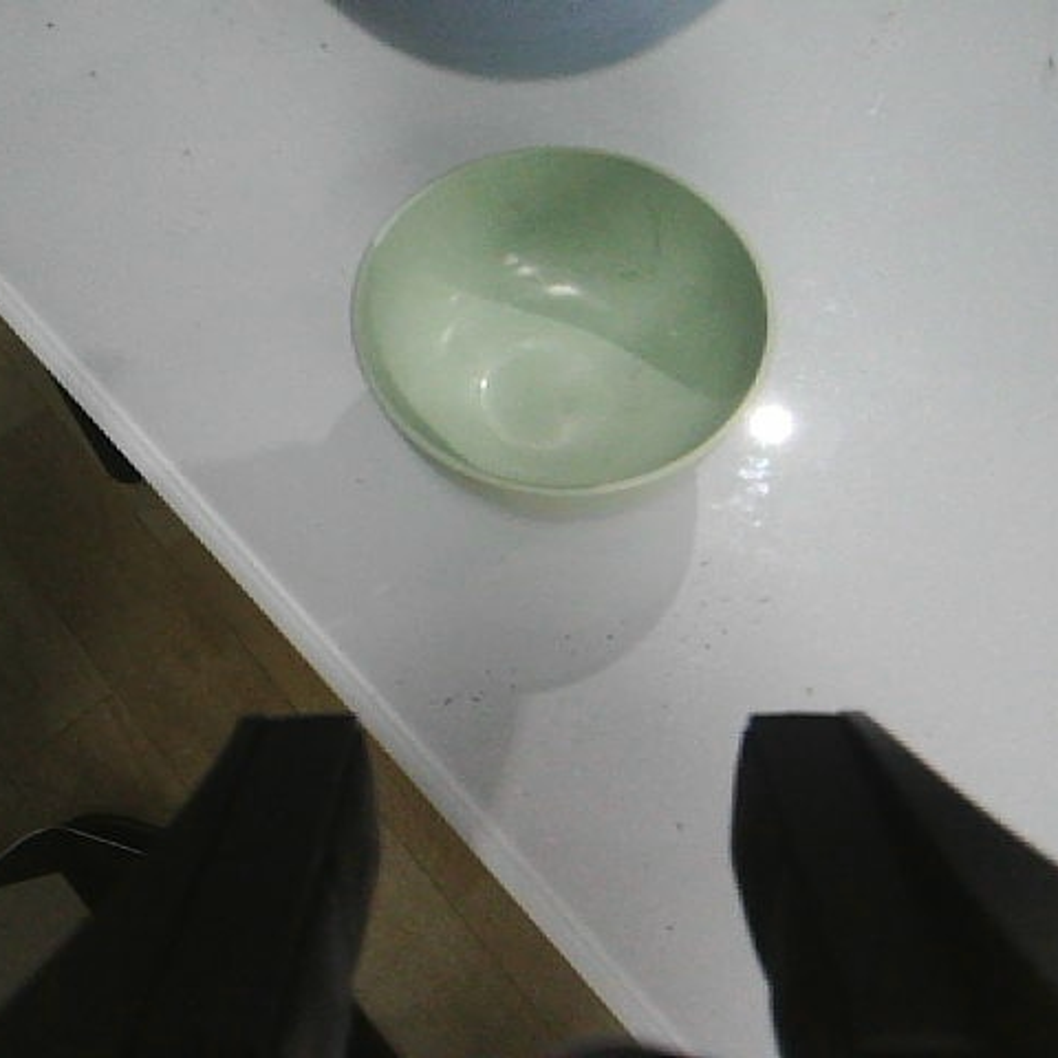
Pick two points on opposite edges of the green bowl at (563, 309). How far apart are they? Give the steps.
Actual size ≈ 12.8 cm
Edges: (353, 320), (765, 320)
Size in the image = 765 − 353 = 412 px
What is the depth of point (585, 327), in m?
0.39
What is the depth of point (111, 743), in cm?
110.2
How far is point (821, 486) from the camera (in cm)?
38.4
